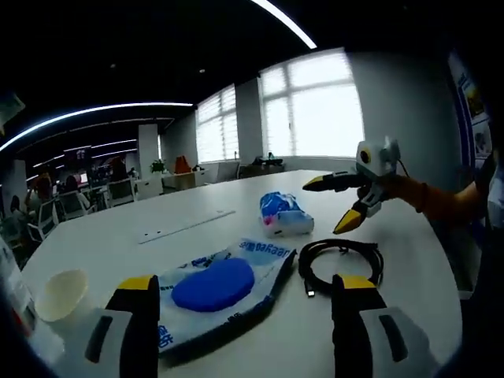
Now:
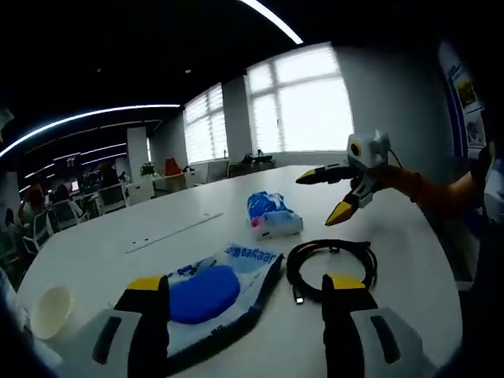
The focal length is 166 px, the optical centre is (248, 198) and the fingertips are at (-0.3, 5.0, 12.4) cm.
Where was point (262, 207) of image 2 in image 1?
[275, 206]
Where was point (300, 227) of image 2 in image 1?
[311, 227]
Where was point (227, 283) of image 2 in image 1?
[242, 275]
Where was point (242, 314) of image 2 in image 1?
[258, 303]
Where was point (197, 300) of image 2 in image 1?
[213, 289]
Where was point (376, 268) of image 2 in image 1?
[383, 268]
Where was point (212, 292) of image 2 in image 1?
[228, 282]
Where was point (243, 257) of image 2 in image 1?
[258, 251]
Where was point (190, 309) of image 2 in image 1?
[205, 298]
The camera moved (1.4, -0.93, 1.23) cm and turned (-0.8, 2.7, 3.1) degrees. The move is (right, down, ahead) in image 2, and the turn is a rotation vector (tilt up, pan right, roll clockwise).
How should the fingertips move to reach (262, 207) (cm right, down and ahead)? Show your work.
In image 1: (275, 206)
Lens distortion: small
Corrected for the turn = (275, 206) rotated by (0.8, -2.7, -3.1) degrees = (267, 202)
Parallax in x = 267 − 262 = 5 px, too small to triangulate
Estimated depth ≈ 34.6 cm
Right of the camera = (x − centre x) × depth ÷ focal length = (262 − 248) × 34.6 ÷ 166 = 2.9 cm
Down from the camera = (y − centre y) × depth ÷ focal length = (207 − 198) × 34.6 ÷ 166 = 1.9 cm
From the fingertips = (right, down, depth) − fingertips = (2.9, 1.9, 34.6) − (-0.3, 5.0, 12.4) = (3.2, -3.1, 22.2) cm
Between the fingers? no
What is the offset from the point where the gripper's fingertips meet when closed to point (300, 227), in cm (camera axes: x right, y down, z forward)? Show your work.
In image 1: (311, 227)
Lens distortion: small
Corrected for the turn = (311, 227) rotated by (0.8, -2.7, -3.1) degrees = (303, 221)
Parallax in y = 221 − 227 = -6 px, too small to triangulate
Estimated depth ≈ 31.4 cm
Right of the camera ≈ 10.3 cm
Down from the camera ≈ 5.9 cm
From the fingertips = (right, down, depth) − fingertips = (10.3, 5.9, 31.4) − (-0.3, 5.0, 12.4) = (10.6, 0.9, 19.0) cm
Between the fingers? no
